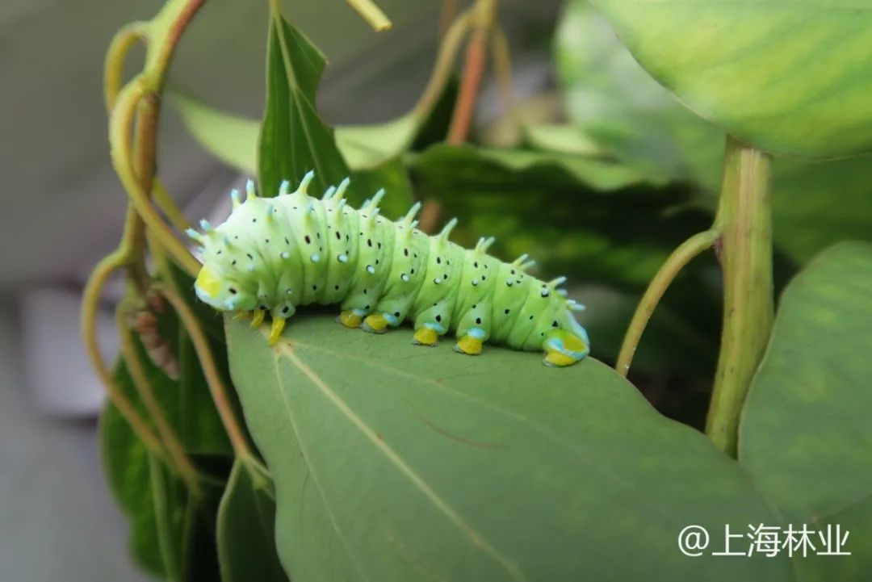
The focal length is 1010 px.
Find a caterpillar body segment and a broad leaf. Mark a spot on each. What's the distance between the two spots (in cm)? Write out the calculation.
Caterpillar body segment: pixel (378, 276), depth ≈ 13.2 cm
Broad leaf: pixel (294, 117), depth ≈ 13.7 cm
Offset across the image ≈ 2.5 cm
Depth offset = 13.7 − 13.2 = 0.5 cm
Distance = √(offset across the image² + depth offset²) = √(2.5² + 0.5²) = 2.5 cm
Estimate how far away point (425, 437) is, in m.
0.115
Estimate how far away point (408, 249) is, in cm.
13.3
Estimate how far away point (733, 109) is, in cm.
12.4
